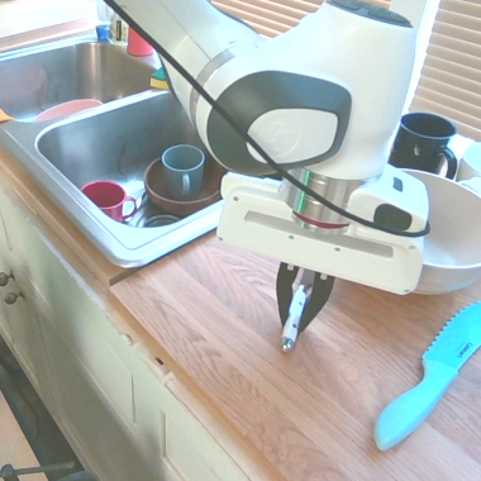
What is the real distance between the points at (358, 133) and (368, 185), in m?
0.054
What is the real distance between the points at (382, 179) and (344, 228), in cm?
5.7
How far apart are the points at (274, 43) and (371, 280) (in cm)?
25.0
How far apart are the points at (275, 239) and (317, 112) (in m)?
0.179
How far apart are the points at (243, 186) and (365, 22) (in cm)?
19.0
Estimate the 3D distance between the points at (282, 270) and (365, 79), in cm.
22.9
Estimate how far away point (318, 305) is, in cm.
52.7
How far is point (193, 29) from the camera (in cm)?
43.7
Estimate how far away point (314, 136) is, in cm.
36.5
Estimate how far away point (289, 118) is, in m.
0.355
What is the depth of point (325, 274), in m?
0.504
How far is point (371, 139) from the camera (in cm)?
39.6
